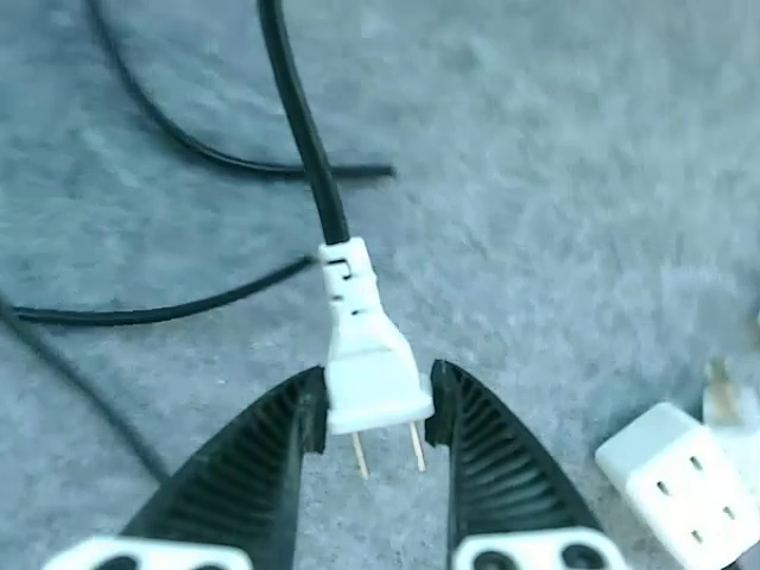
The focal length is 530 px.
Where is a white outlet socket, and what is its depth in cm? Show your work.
Pixel: (683, 481)
Edges: (644, 521), (728, 455)
Size in pixels = sqrt((728 - 644)^2 + (521 - 455)^2) = 107 px
True size: about 3.2 cm
Depth = focal length * true size / size in pixels = 530 * 3.2 / 107 = 15.9 cm
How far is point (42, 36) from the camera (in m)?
0.150
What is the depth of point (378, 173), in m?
0.161
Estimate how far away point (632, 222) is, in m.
0.170
